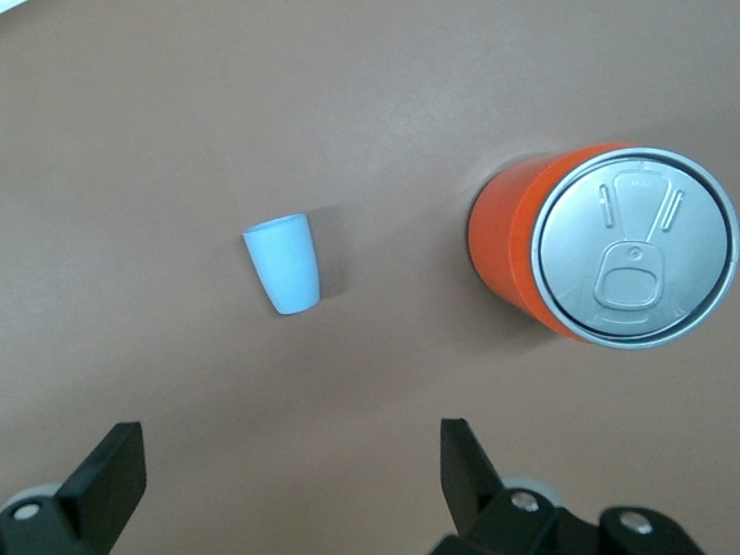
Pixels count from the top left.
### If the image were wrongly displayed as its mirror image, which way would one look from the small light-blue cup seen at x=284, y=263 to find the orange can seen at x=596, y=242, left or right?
left

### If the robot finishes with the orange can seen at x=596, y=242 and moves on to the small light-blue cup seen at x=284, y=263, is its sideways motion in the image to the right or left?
left

